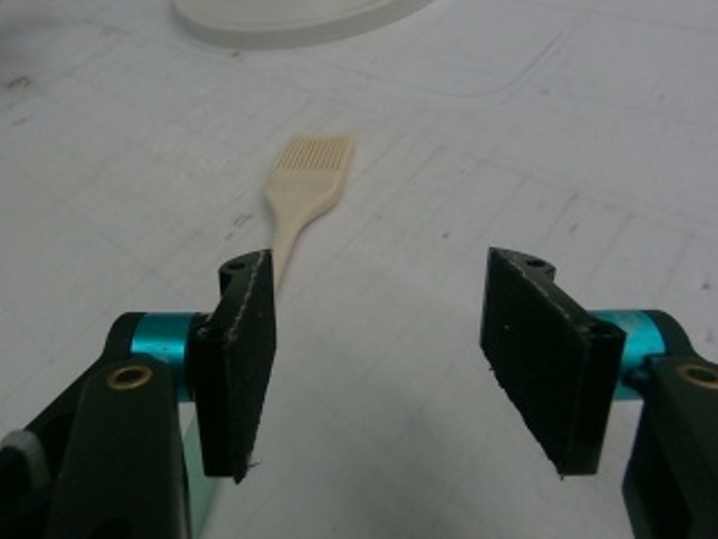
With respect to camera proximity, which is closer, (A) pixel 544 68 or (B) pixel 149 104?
(A) pixel 544 68

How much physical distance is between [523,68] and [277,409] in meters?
0.199

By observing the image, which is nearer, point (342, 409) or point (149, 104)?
point (342, 409)

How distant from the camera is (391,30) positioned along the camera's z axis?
0.285m

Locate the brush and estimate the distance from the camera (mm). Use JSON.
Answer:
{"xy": [301, 196], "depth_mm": 199}

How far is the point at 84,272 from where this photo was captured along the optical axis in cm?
19.5

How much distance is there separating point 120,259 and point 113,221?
0.026 meters

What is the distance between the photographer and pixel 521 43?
25.6cm

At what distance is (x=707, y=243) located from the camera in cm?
16.6

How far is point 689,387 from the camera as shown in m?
0.066

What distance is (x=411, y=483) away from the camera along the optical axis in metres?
0.131

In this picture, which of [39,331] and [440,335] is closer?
[440,335]

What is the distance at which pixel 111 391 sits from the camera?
6.0 centimetres

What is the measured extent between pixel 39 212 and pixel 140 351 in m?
0.199

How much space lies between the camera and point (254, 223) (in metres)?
0.200

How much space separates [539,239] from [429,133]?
75 millimetres

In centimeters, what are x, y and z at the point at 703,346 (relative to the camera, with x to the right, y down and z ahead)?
(9.8, 2.2, 14.5)

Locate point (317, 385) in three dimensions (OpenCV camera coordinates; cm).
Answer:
(-1.3, 3.6, 15.1)
